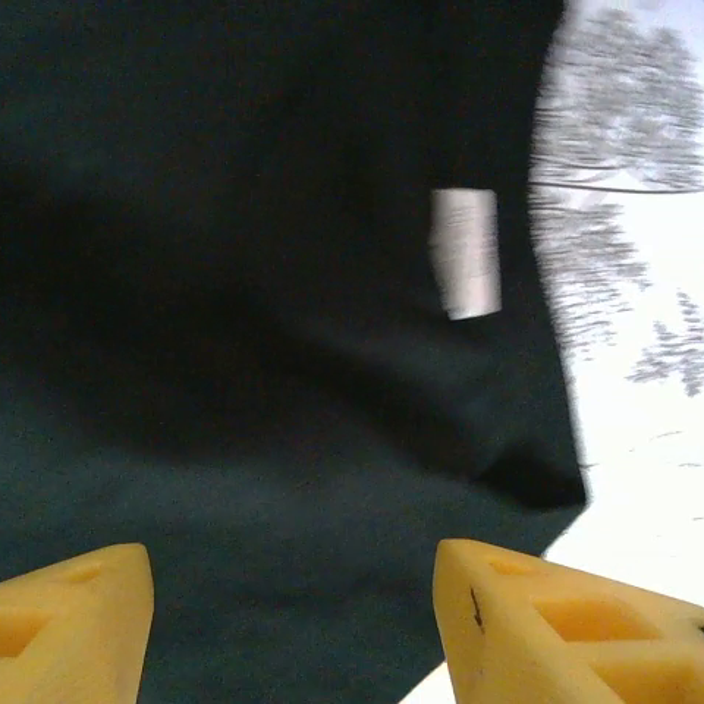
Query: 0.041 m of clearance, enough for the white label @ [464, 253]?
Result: yes
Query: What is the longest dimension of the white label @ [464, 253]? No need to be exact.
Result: about 0.04 m
